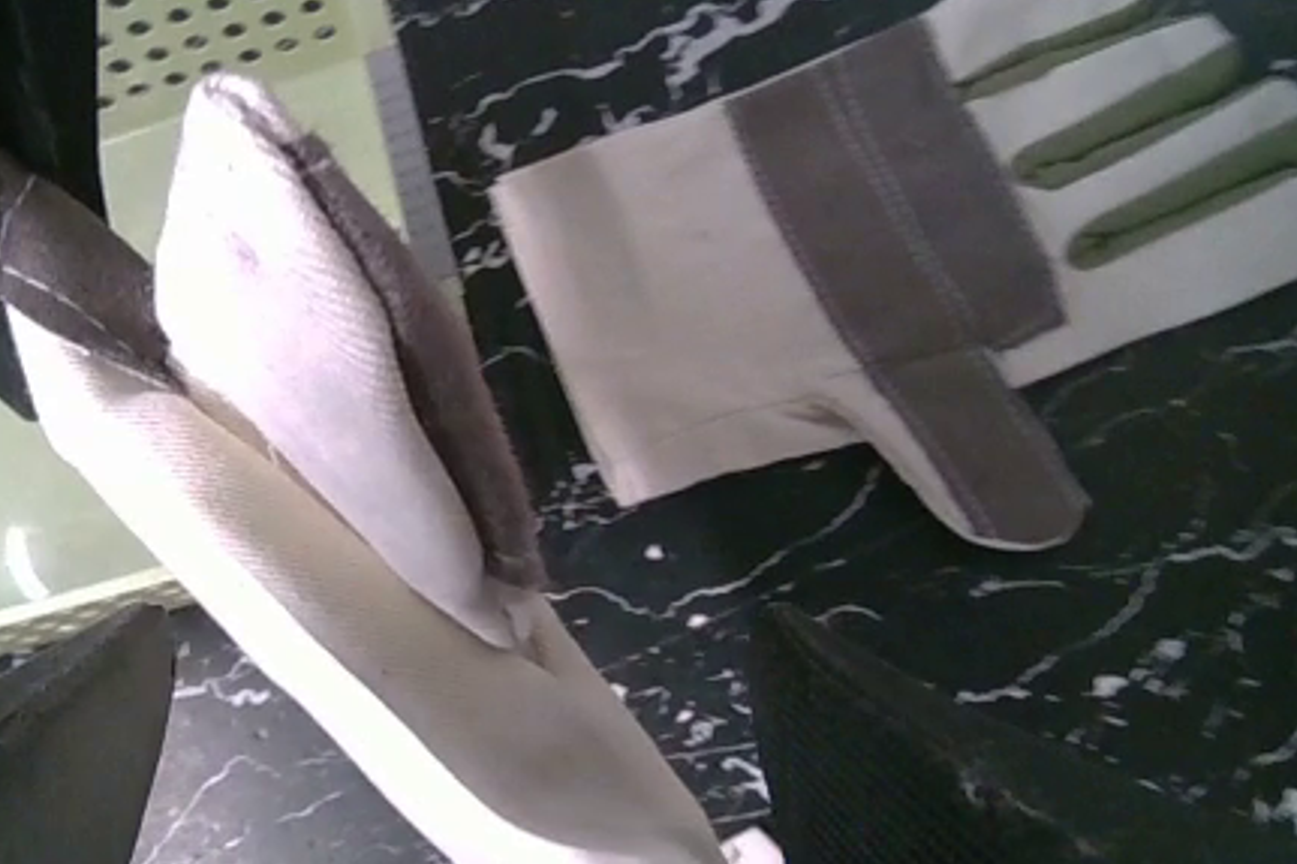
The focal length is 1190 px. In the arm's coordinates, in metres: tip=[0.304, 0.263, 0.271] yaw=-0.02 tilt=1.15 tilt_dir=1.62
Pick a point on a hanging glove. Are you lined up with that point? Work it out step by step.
Hanging glove: at (326, 432)
Where the gripper would land if it went straight down: (460, 628)
Offset right in the picture: about -0.003 m
Offset up in the picture: about 0.009 m
Picture right, in the arm's axes = (cos(yaw), sin(yaw)) = (cos(-0.02), sin(-0.02)) = (1.000, -0.020)
Picture up, in the arm's axes = (-sin(yaw), cos(yaw)) = (0.020, 1.000)
Move = offset right * picture right + offset up * picture up = -0.003 * (1.000, -0.020) + 0.009 * (0.020, 1.000) = (-0.003, 0.009) m
Target = tip + move = (0.304, 0.263) + (-0.003, 0.009) = (0.301, 0.272) m
Length of the move = sqrt((-0.003)^2 + 0.009^2) = 0.009 m
Lined up (within 0.02 m)? 0.009 < 0.02, so yes
